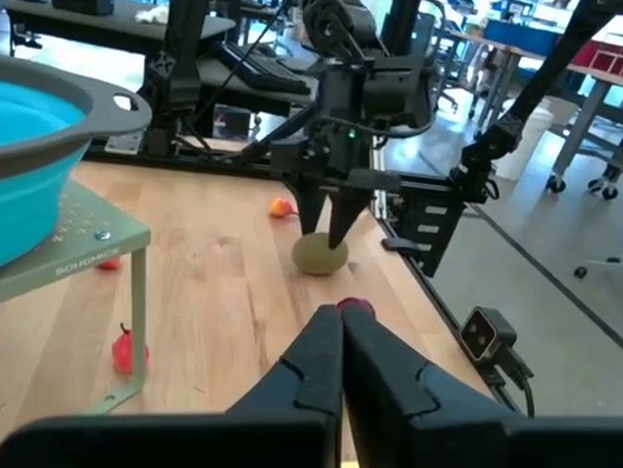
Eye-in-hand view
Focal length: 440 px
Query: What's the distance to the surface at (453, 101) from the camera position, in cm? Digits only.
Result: 531.7
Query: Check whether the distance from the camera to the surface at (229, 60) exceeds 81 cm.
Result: yes
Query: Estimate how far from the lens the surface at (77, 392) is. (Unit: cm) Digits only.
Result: 33.9
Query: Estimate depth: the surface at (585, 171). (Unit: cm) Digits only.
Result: 455.2
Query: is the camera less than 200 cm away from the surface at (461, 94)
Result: no
